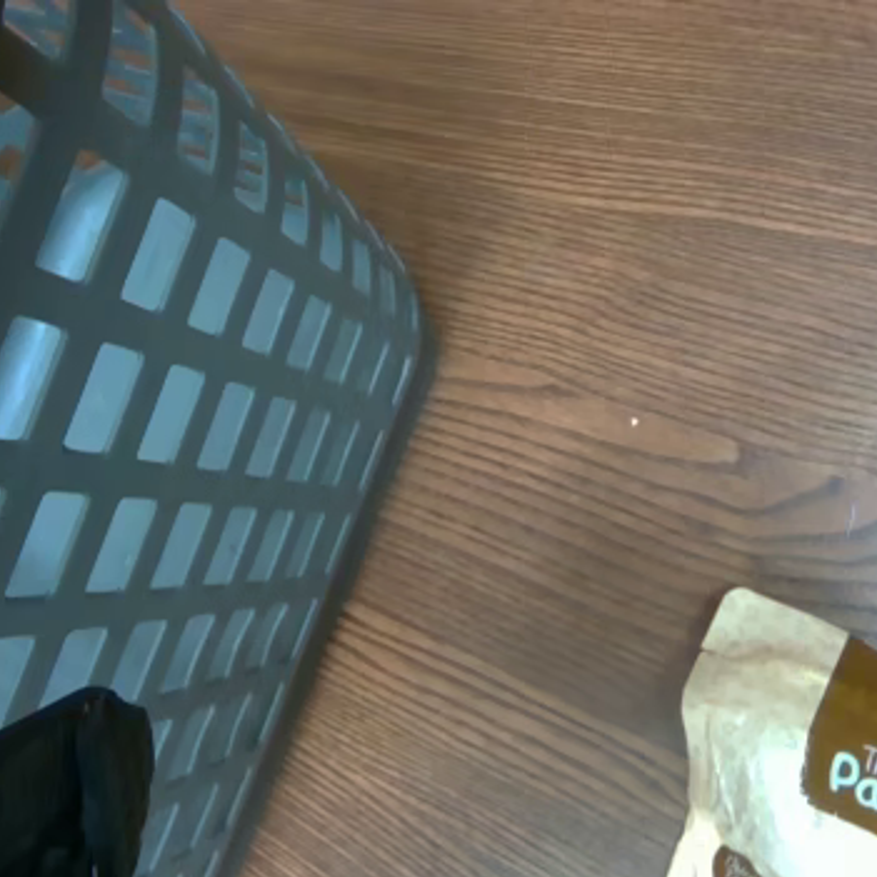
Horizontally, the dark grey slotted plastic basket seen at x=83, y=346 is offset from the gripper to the left.
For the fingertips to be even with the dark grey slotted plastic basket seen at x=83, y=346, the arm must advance 0.10 metres.
